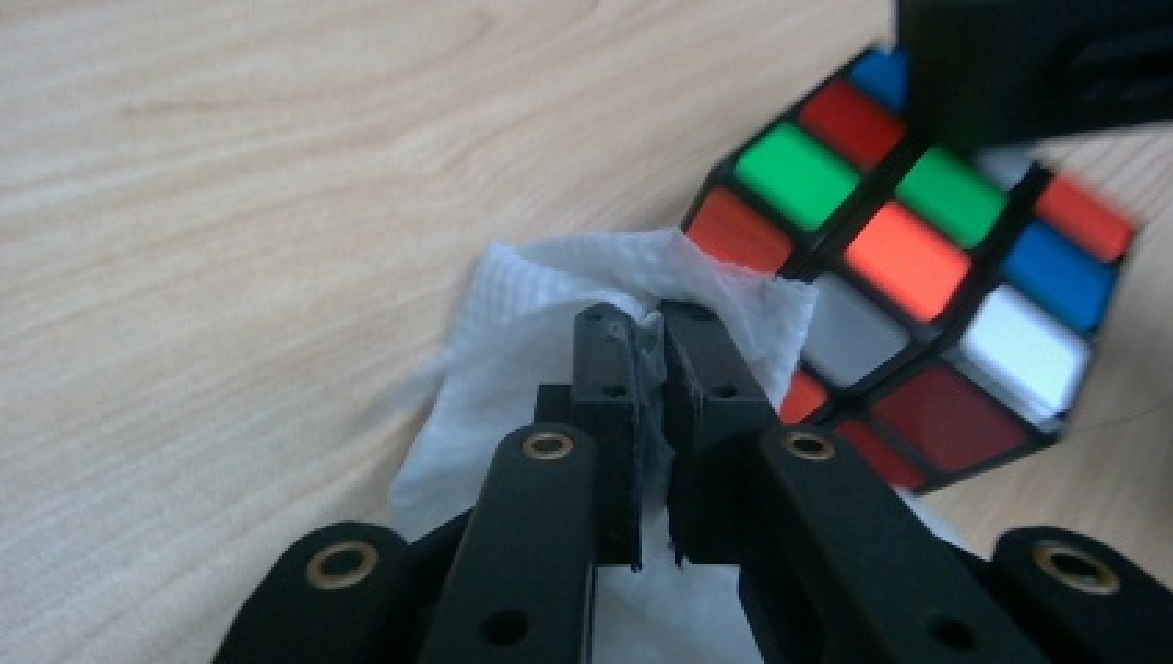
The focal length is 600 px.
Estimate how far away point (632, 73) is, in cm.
18.0
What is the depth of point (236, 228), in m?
0.124
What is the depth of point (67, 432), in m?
0.099
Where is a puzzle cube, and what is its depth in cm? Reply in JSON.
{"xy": [914, 261], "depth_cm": 8.1}
